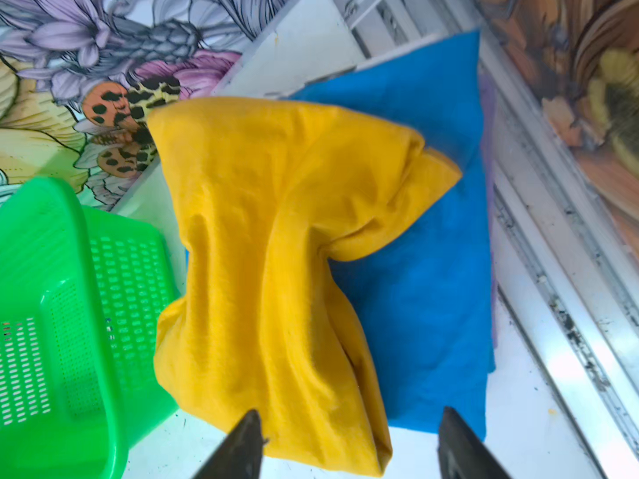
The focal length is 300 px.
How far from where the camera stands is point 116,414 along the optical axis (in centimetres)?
23.3

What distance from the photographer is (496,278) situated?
7.76 inches

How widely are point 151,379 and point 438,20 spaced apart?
39.1 centimetres

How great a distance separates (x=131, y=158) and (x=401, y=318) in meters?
0.371

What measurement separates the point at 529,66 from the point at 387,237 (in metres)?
0.162

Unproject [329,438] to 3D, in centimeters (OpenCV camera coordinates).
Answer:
(0.6, 9.4, 14.4)

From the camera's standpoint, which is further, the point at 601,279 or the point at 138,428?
the point at 138,428

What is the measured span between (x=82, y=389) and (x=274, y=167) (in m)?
0.463

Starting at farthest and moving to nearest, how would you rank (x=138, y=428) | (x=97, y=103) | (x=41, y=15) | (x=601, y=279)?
1. (x=97, y=103)
2. (x=138, y=428)
3. (x=41, y=15)
4. (x=601, y=279)

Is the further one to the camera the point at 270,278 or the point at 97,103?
the point at 97,103

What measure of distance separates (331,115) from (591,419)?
0.773ft

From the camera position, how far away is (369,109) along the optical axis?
7.02 inches

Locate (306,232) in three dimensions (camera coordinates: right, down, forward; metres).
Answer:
(-0.006, -0.003, 0.146)

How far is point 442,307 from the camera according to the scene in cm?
16.4

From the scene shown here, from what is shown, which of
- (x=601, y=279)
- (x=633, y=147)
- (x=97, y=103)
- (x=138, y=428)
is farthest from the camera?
(x=97, y=103)

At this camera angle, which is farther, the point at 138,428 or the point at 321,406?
the point at 138,428

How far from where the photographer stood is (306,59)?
264 millimetres

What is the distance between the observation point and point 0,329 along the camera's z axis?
463 millimetres

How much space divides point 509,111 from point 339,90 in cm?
14.5

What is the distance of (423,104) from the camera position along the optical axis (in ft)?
0.524

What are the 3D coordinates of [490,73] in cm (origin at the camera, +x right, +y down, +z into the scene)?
(14.0, -12.6, 23.3)

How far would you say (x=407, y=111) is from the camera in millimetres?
165

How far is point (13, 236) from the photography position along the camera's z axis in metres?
0.352
